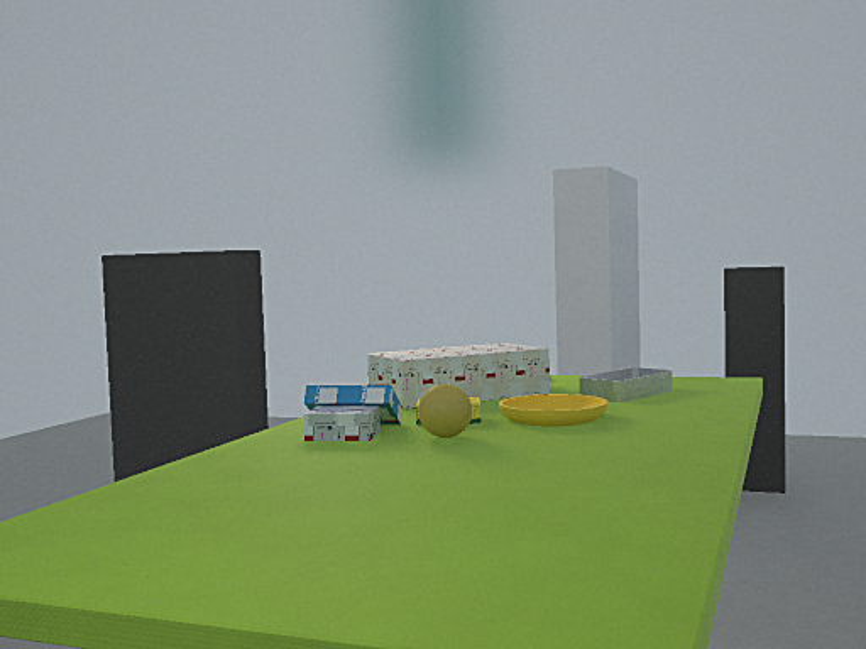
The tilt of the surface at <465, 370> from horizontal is 90°.
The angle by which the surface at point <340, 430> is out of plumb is 0°.
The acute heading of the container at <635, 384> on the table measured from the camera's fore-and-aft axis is 47°.
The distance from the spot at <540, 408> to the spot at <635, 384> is 176 mm.
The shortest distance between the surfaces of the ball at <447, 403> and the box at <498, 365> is 199 mm.
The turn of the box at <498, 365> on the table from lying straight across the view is 26°.
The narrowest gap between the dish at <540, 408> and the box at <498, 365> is 122 mm.
